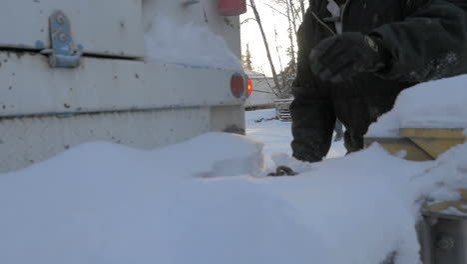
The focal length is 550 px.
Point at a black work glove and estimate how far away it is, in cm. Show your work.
Pixel: (347, 56)
Endpoints: (310, 62), (386, 51)
Apparent size = √((386 − 310)² + (62 − 51)²) = 77 px
Actual size ≈ 19.9 cm
Distance from the camera = focal length × actual size ÷ apparent size = 550 × 19.9 ÷ 77 = 142.1 cm
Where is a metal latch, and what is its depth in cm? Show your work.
Pixel: (62, 43)
Endpoints: (56, 11), (66, 67)
Apparent size = √((66 − 56)² + (67 − 11)²) = 57 px
Actual size ≈ 11.9 cm
Distance from the camera = focal length × actual size ÷ apparent size = 550 × 11.9 ÷ 57 = 114.8 cm
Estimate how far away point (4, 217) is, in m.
0.987
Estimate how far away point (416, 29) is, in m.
1.448
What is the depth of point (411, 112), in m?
1.180
